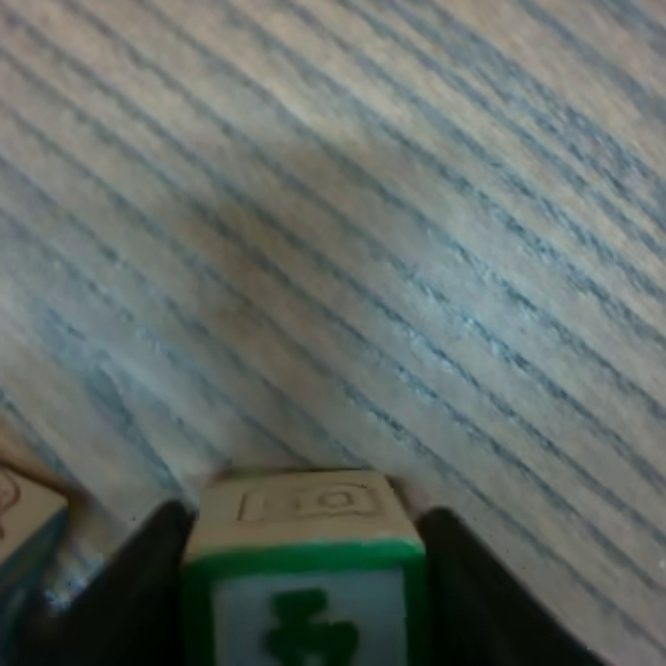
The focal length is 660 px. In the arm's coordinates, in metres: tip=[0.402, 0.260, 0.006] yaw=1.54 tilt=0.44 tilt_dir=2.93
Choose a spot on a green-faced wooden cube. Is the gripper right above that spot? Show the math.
Green-faced wooden cube: pixel (297, 533)
Where the gripper would land: (321, 540)
Offset right in the picture ~ -0.004 m
Offset up in the picture ~ 0.006 m
Picture right, in the arm's axes = (cos(yaw), sin(yaw)) = (cos(1.54), sin(1.54)) = (0.031, 1.000)
Picture up, in the arm's axes = (-sin(yaw), cos(yaw)) = (-1.000, 0.031)
Move = offset right * picture right + offset up * picture up = -0.004 * (0.031, 1.000) + 0.006 * (-1.000, 0.031) = (-0.006, -0.004) m
New position = tip + move = (0.402, 0.260) + (-0.006, -0.004) = (0.396, 0.256) m
Length of the move = sqrt((-0.006)**2 + (-0.004)**2) = 0.007 m
Lined up (within 0.02 m)? 0.007 < 0.02, so yes
